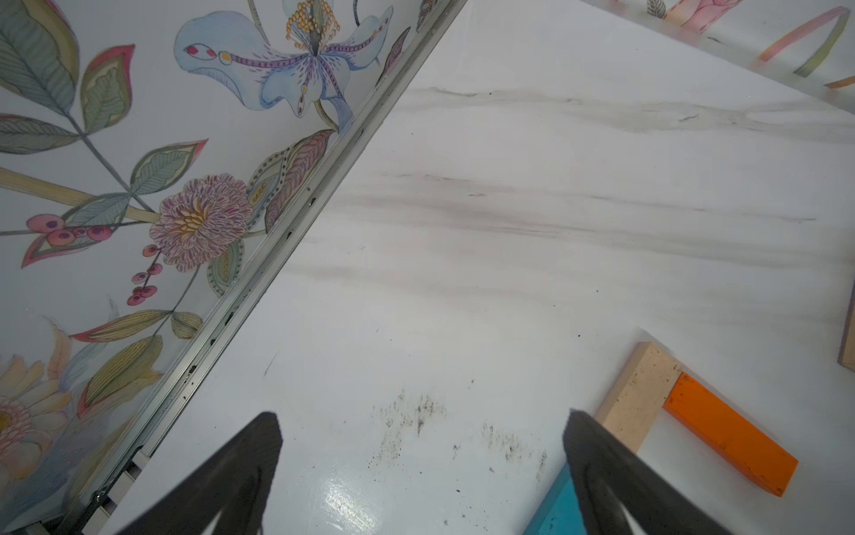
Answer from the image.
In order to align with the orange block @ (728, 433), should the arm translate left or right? right
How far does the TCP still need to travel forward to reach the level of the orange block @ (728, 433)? 81 mm
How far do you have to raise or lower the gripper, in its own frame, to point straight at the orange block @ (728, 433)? down by 119 mm
